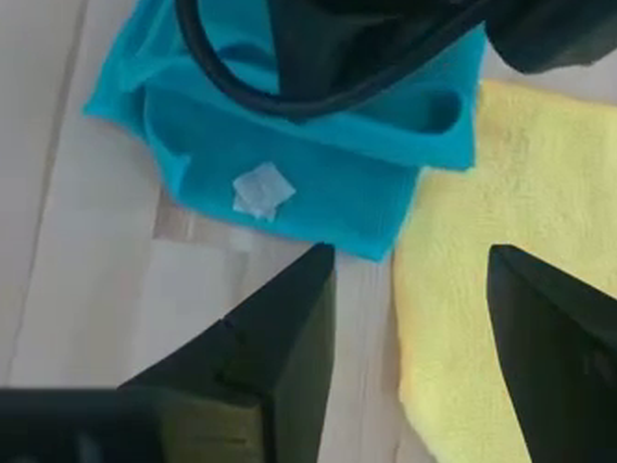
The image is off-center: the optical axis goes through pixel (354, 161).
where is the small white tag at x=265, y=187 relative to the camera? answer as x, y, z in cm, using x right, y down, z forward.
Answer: [-4.0, 1.1, 27.1]
